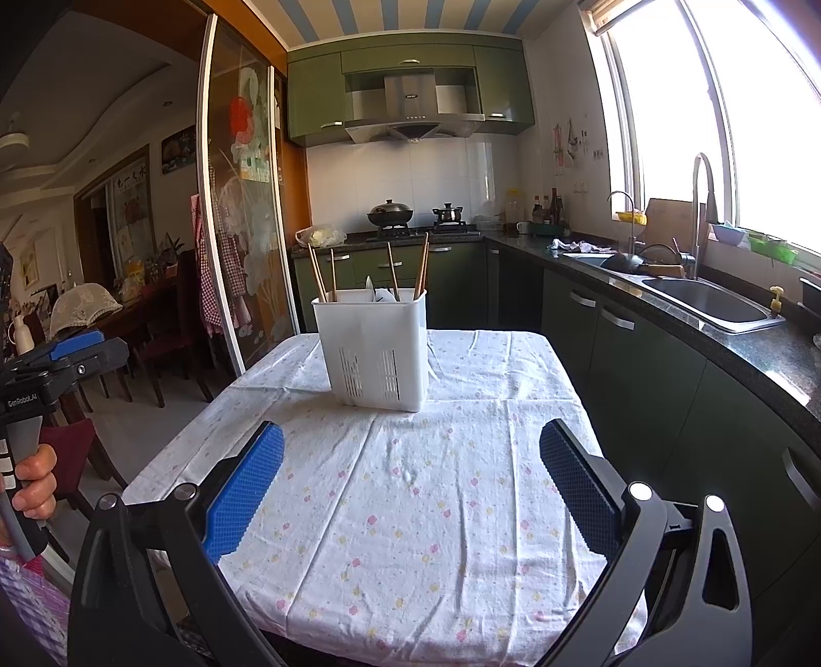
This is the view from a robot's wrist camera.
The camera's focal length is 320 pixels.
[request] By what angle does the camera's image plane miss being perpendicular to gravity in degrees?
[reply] 68
